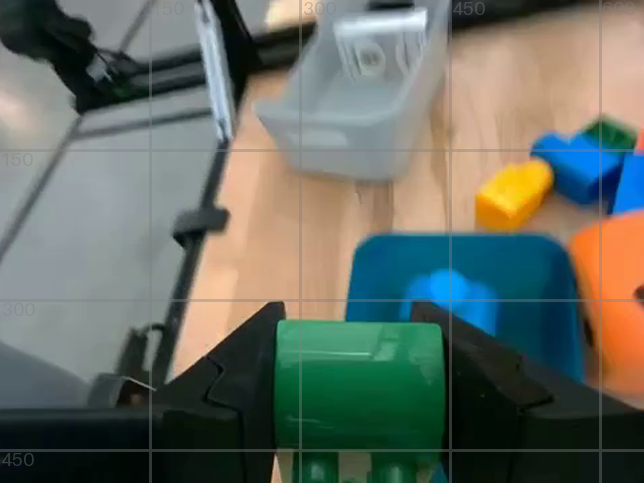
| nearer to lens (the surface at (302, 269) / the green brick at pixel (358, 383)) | the green brick at pixel (358, 383) |
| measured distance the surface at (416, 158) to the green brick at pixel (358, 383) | 354 mm |
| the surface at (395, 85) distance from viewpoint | 463 mm |
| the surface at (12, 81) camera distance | 2742 mm |
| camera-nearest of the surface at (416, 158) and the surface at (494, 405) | the surface at (494, 405) |
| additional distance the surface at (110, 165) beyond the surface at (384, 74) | 1483 mm |
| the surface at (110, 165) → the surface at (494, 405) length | 2157 mm |
